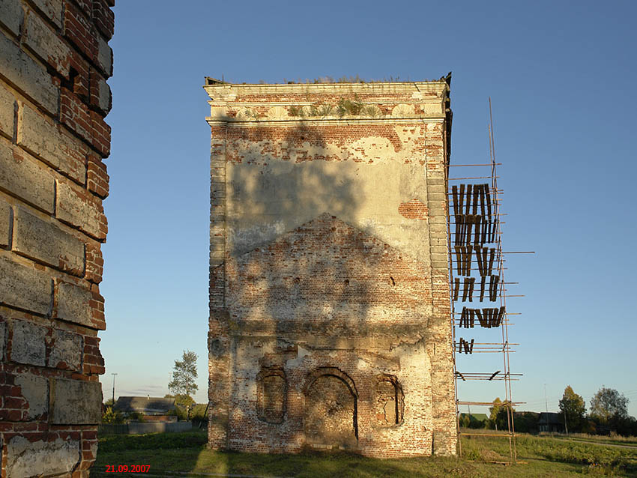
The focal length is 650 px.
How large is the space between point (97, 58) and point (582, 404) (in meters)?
50.5

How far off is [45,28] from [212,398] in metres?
13.3

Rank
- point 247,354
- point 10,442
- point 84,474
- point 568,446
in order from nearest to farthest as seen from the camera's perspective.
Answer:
point 10,442
point 84,474
point 247,354
point 568,446

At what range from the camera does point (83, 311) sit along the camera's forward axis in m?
5.64

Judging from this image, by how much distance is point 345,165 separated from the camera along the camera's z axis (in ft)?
61.3

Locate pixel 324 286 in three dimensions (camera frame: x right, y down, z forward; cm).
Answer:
(18, 131, 1786)

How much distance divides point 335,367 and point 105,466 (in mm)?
6176

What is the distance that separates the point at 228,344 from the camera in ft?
57.5

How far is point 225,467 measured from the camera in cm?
1462

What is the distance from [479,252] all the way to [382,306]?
13.0 feet

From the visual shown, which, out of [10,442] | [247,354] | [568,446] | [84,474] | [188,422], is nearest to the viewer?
[10,442]

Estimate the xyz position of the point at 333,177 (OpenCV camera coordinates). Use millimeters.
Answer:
(418, -1770, 18578)

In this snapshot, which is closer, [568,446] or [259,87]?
[259,87]

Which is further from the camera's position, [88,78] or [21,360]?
[88,78]

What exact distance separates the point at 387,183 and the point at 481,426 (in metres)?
28.9

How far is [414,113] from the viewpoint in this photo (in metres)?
18.9

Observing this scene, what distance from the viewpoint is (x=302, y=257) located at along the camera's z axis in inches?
711

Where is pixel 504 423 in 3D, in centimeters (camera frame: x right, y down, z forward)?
(1195, 1185, 4162)

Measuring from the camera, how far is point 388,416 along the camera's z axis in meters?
17.1

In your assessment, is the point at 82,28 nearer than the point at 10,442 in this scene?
No

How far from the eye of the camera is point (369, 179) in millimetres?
18484

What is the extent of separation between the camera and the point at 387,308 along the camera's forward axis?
17625 millimetres

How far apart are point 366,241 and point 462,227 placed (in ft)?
10.9
